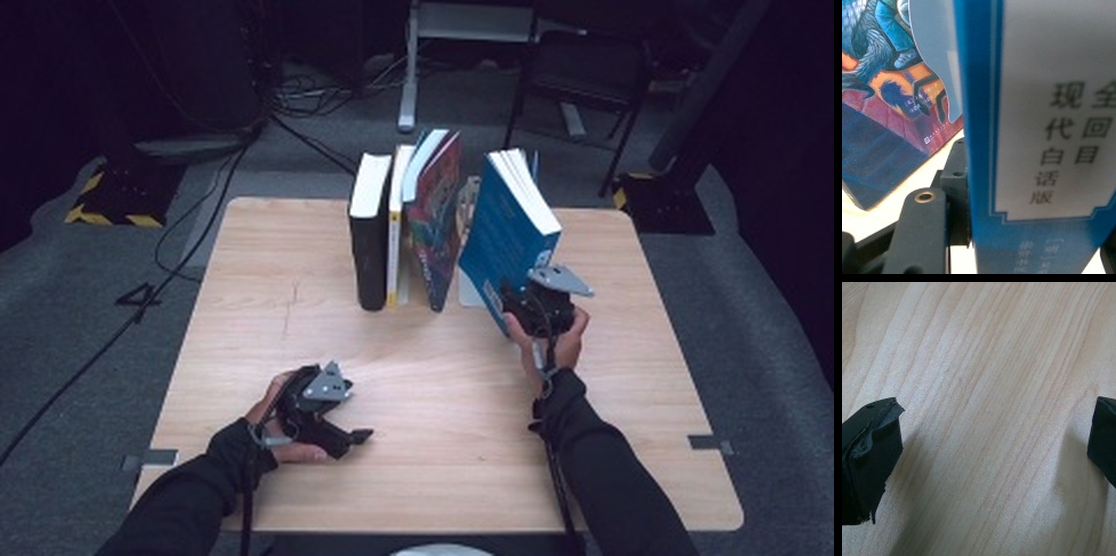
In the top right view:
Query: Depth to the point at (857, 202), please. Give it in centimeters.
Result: It's about 17.7 cm away.
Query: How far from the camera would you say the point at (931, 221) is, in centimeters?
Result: The point at (931, 221) sits about 6.4 cm away.
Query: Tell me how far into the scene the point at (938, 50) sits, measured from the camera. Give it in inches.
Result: I'd say 6.7 in.
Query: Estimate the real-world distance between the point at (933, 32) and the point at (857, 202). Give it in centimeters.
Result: I get 12.7 cm.
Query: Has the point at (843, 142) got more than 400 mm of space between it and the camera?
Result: no
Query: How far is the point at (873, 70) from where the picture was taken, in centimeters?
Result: The camera is 17.0 cm from the point at (873, 70).
